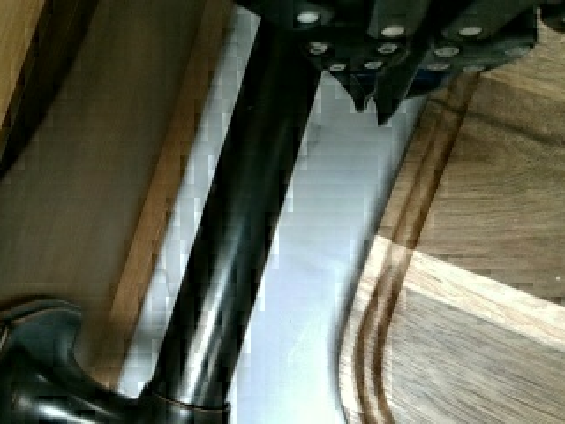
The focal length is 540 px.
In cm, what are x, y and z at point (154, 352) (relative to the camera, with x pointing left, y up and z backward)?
(5.0, -5.5, -21.4)

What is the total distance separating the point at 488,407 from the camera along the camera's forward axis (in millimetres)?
199

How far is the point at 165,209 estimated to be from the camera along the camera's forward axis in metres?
0.215

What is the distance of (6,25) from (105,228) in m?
0.086

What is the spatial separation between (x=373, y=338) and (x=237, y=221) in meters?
0.100

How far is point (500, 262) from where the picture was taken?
0.204 m

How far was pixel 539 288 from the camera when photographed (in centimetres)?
20.1

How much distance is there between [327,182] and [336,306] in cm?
4.8

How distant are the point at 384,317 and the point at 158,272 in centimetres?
9.0

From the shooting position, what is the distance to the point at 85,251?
167mm

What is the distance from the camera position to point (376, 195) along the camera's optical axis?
0.692 feet

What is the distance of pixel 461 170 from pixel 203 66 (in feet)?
0.350

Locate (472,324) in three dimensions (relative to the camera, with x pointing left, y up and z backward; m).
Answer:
(-0.069, -0.041, -0.203)

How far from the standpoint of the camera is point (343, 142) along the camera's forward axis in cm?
21.4

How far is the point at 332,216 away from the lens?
213 millimetres

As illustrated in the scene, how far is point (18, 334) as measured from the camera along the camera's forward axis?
0.131 m

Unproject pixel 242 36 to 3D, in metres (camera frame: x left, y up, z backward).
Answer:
(0.016, 0.071, -0.221)

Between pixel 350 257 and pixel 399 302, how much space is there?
0.081ft
